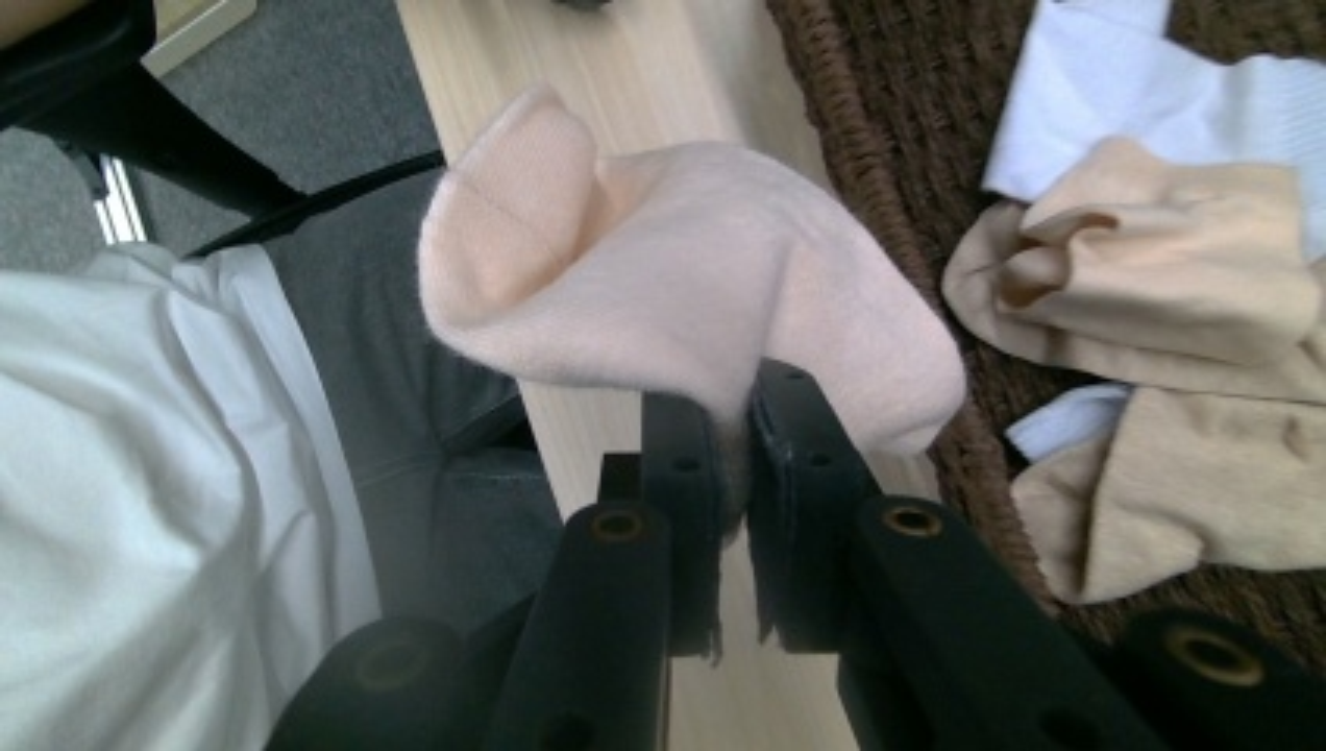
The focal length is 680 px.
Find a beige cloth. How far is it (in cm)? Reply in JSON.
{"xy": [1139, 283], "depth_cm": 22.7}
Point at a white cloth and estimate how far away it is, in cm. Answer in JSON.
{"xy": [186, 586], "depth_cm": 36.9}
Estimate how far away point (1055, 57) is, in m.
0.271
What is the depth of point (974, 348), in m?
0.285
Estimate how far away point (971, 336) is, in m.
0.285
